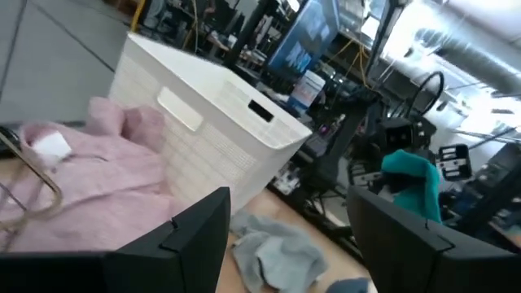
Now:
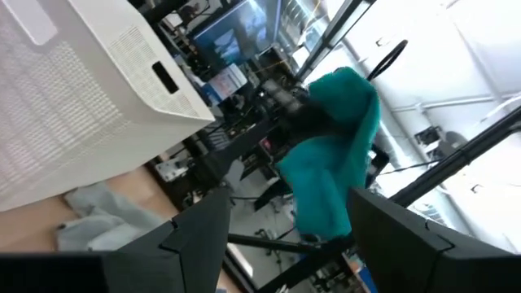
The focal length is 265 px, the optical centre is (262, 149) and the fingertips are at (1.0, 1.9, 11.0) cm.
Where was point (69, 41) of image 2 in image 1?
[210, 121]
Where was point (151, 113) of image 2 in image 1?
[272, 151]
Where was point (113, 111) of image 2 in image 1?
[250, 159]
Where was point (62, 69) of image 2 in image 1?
[211, 141]
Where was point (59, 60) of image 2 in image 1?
[208, 136]
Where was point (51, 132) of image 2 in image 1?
[217, 184]
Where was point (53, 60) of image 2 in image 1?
[205, 137]
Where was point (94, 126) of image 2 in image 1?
[240, 173]
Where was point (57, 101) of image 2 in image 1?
[215, 162]
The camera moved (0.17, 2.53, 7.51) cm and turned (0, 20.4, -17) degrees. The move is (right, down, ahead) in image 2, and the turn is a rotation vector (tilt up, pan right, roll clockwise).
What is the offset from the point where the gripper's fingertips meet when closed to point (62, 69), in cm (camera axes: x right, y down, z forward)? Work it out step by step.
Same point in image 1: (211, 141)
Lens distortion: too large to triangulate
Estimated depth ≈ 24.1 cm
Right of the camera ≈ -18.5 cm
Down from the camera ≈ -7.4 cm
Offset = (right, down, depth) - fingertips = (-18.5, -7.4, 24.1) - (1.0, 1.9, 11.0) = (-19.5, -9.3, 13.1) cm
Would the fingertips close on that exact spot? no
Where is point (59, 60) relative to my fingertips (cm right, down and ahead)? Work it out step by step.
Same point in image 1: (208, 136)
Lens distortion: too large to triangulate
Estimated depth ≈ 24.0 cm
Right of the camera ≈ -18.8 cm
Down from the camera ≈ -8.2 cm
Offset = (right, down, depth) - fingertips = (-18.8, -8.2, 24.0) - (1.0, 1.9, 11.0) = (-19.8, -10.1, 13.0) cm
Would the fingertips close on that exact spot? no
